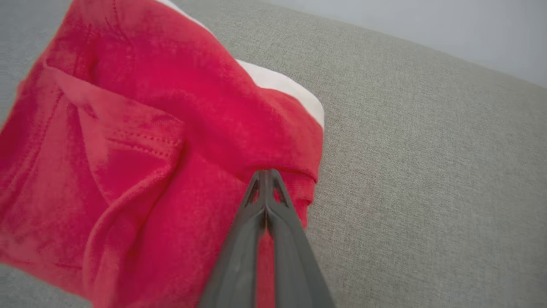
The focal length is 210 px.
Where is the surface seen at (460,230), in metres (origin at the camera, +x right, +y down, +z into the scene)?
(0.132, 0.043, 0.143)

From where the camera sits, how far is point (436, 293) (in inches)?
5.05

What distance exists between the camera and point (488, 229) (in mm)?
145

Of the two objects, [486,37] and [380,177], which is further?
[486,37]

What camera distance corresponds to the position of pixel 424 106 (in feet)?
0.62

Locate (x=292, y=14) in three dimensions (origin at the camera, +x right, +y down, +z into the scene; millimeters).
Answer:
(22, -191, 255)

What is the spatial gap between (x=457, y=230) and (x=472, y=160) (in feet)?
0.22

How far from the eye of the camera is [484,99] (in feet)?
0.67

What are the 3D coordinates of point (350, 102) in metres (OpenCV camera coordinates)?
(0.067, -0.060, 0.185)

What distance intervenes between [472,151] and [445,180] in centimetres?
4.4

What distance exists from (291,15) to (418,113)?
0.618 ft

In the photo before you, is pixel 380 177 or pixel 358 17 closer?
pixel 380 177

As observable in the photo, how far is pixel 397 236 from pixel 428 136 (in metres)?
0.09

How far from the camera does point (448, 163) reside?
0.16 metres

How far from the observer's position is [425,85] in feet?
0.67

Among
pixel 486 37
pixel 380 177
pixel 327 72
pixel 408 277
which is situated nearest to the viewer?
pixel 408 277

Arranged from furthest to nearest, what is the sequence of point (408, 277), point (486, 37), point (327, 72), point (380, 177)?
point (486, 37) > point (327, 72) > point (380, 177) > point (408, 277)

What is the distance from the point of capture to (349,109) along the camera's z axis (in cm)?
18.1

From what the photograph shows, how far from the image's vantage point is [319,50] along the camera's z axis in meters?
0.22

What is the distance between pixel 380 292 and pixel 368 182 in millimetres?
72

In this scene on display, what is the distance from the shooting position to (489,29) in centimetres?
32.1

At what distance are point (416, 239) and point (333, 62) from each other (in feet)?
0.57
